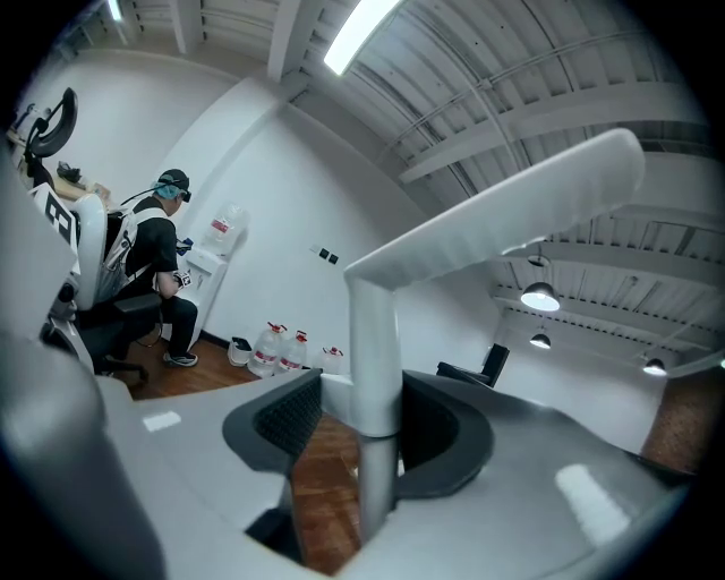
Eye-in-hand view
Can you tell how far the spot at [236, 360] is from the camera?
Approximately 4.5 ft
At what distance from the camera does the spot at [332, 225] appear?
Approximately 5.9 ft
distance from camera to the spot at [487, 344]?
Approximately 13.1 ft
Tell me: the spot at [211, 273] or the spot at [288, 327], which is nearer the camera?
The spot at [211, 273]
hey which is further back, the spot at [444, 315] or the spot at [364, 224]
The spot at [444, 315]
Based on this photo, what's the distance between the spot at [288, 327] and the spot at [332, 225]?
Approximately 4.0 ft
